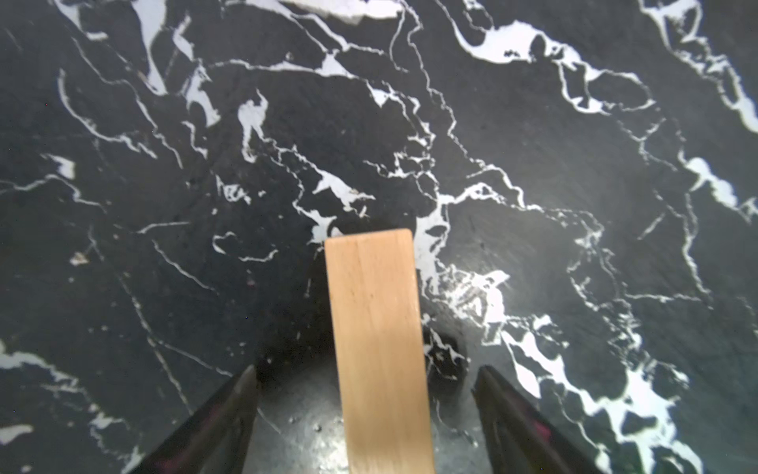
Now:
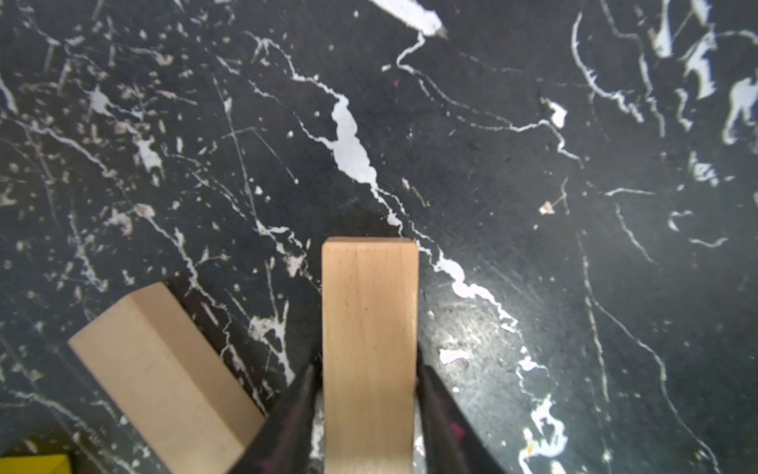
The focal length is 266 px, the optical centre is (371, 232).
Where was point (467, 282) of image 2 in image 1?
[8, 352]
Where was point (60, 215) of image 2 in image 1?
out of view
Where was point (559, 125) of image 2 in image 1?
[69, 176]
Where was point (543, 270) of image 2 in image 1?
[91, 321]
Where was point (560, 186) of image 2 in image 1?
[86, 235]
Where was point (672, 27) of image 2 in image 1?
[160, 67]
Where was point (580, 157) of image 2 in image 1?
[100, 202]
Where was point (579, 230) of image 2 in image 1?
[120, 273]
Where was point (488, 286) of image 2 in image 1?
[35, 350]
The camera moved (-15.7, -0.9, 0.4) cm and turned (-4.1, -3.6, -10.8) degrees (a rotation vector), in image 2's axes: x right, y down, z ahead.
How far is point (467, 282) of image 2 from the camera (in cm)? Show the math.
Same point in image 1: (8, 352)
Lens distortion: small
Corrected for the turn = (8, 352) rotated by (4.1, 3.6, 10.8) degrees = (46, 260)
Shift in x = 46 − 467 = -421 px
Pixels from centre = 46 − 371 = -325 px
Depth = (focal length × move right − pixels from centre × move ahead) ÷ shift = (266 × (-15.7) − (-325) × 0.4) ÷ (-421) = (-4176.2 − (-130)) ÷ (-421) = -4046.2 ÷ (-421) = 9.6 cm
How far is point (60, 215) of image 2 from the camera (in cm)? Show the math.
Same point in image 1: out of view, so can't triangulate
Depth by eye ≈ 9.1 cm
